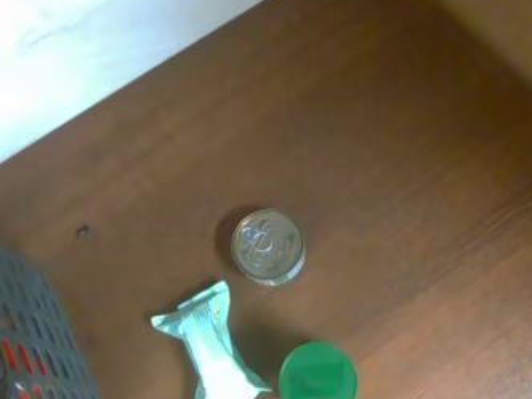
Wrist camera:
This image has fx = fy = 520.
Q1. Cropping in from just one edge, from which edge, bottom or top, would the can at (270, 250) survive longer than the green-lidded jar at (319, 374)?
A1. bottom

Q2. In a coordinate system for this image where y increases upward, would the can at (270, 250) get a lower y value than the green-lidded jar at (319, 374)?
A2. no

